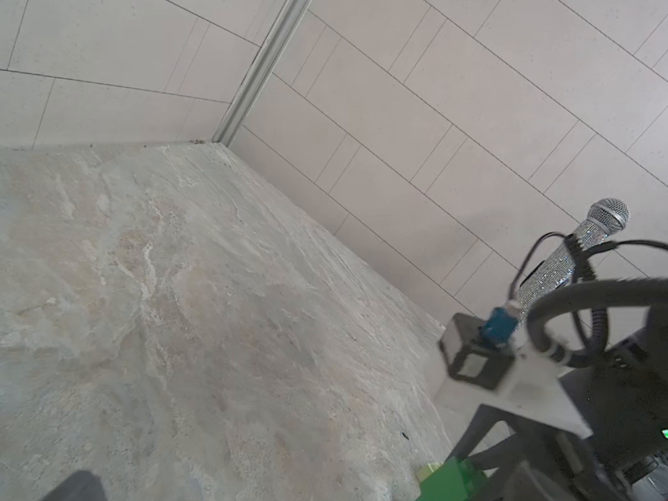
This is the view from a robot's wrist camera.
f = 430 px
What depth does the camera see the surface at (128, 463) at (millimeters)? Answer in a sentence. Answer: Looking through the camera, the surface at (128, 463) is about 282 millimeters away.
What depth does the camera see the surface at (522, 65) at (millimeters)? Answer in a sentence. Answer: Looking through the camera, the surface at (522, 65) is about 757 millimeters away.
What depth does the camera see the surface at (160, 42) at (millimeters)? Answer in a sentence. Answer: Looking through the camera, the surface at (160, 42) is about 557 millimeters away.
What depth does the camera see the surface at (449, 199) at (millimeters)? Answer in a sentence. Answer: Looking through the camera, the surface at (449, 199) is about 845 millimeters away.
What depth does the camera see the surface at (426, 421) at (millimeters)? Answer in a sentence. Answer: Looking through the camera, the surface at (426, 421) is about 545 millimeters away.
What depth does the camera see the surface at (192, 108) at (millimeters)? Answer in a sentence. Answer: Looking through the camera, the surface at (192, 108) is about 723 millimeters away.
